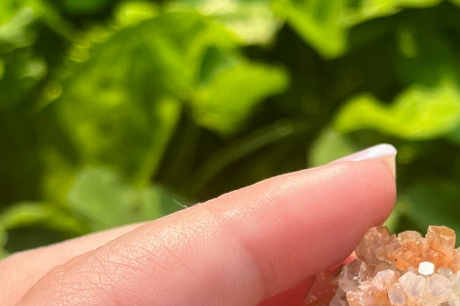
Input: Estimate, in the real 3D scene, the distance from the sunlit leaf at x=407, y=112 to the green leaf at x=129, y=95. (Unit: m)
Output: 0.084 metres.
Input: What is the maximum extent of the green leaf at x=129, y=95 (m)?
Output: 0.062 metres.
